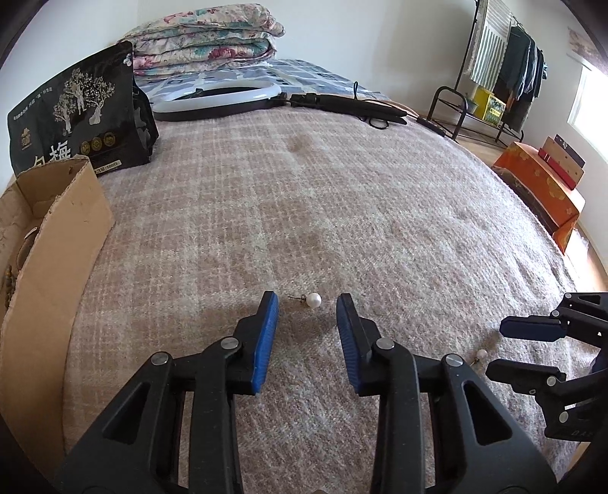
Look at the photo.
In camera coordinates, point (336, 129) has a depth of 30.5 centimeters.
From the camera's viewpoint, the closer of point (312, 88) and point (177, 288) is point (177, 288).
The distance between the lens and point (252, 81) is 43.6 centimeters.
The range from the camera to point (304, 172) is 21.6 centimeters.
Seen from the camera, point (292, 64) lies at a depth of 96.8 centimeters.
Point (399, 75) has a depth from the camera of 142.2 centimeters.
